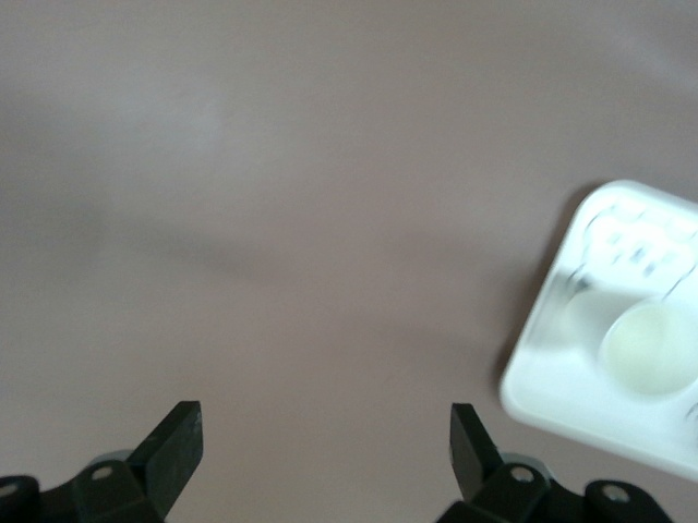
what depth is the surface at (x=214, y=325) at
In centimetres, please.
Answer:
38.5
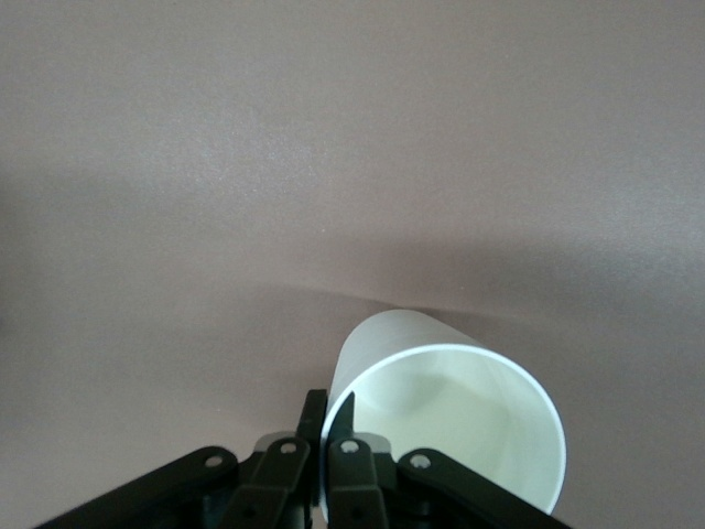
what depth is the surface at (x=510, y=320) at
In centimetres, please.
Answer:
21.2
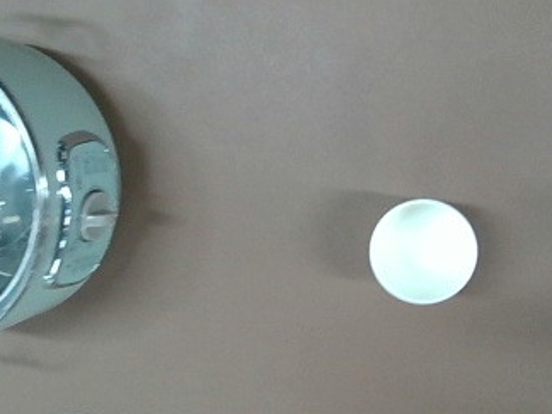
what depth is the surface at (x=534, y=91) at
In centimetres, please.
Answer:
52.0
